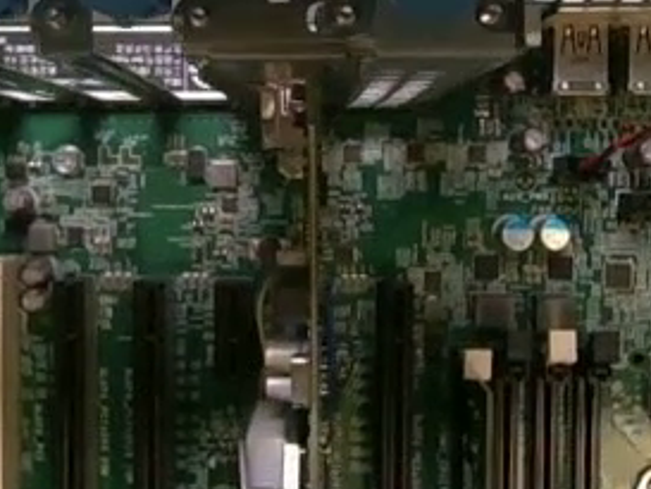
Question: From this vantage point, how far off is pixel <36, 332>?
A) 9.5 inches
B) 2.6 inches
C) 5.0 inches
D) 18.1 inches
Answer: A

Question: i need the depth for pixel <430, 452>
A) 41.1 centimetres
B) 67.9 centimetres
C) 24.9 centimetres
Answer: C

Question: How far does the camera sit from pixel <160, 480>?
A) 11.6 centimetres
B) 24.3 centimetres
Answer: B

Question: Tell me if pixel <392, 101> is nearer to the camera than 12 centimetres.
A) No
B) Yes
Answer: A

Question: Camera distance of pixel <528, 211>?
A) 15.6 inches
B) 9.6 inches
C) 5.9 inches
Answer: B

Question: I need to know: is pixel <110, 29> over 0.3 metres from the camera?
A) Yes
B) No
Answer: B

